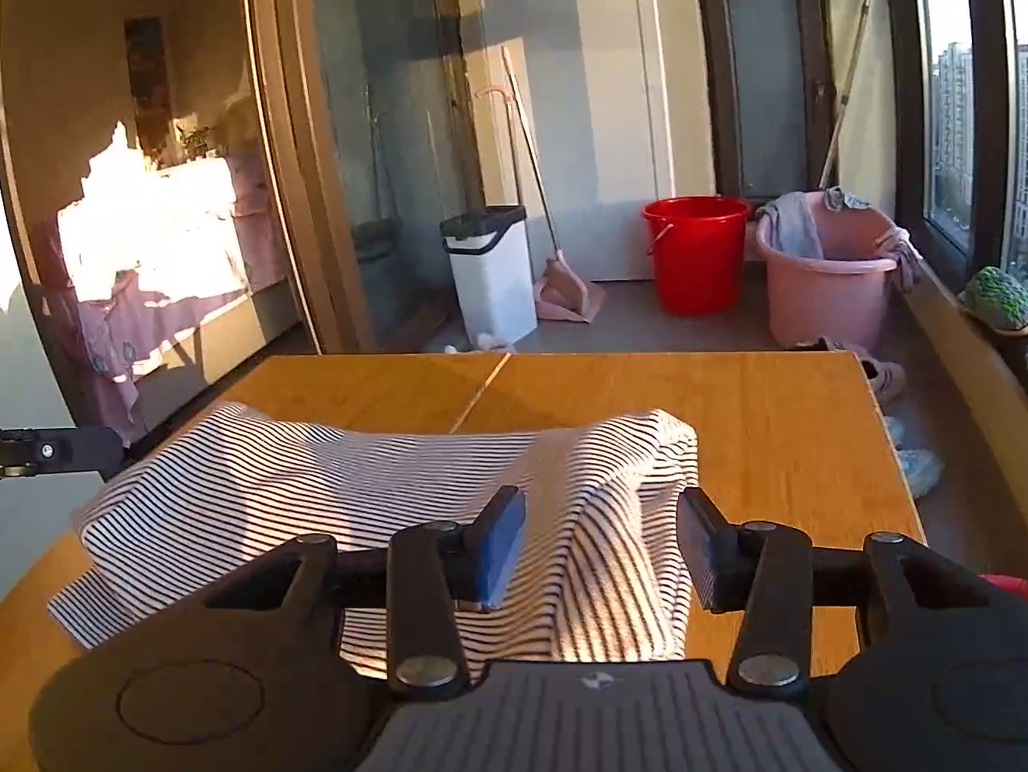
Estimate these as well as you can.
Query: If the robot grabbed at the view's centre and missed the red bucket at x=697, y=234, on which side of the red bucket at x=697, y=234 did that attempt land, left or right?
Result: left
Query: When the red bucket at x=697, y=234 is dragged toward the photo's centre, which side of it leads, right or left?
Result: left
